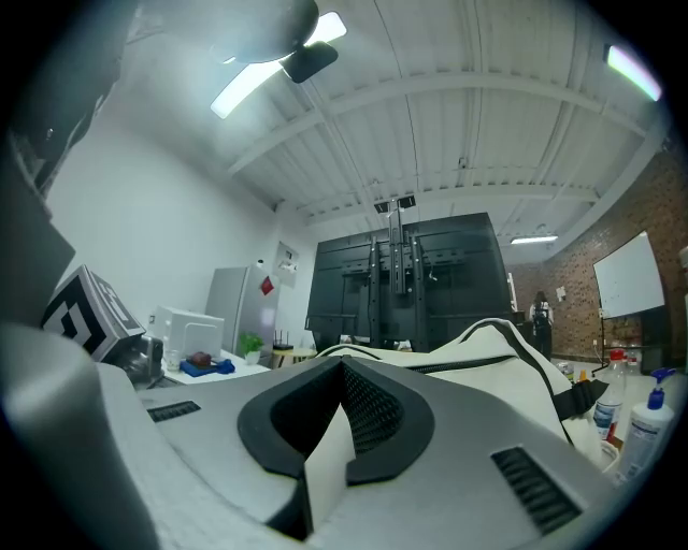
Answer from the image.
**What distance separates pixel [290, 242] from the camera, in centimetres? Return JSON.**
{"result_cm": 258.3}

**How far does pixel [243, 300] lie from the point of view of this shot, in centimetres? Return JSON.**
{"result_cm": 130.6}

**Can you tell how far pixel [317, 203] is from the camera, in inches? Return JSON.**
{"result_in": 103.9}

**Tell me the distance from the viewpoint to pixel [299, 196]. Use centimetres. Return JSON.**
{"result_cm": 247.7}

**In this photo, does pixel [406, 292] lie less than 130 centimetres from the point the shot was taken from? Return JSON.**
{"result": true}

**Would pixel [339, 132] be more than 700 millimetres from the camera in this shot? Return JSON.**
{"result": true}

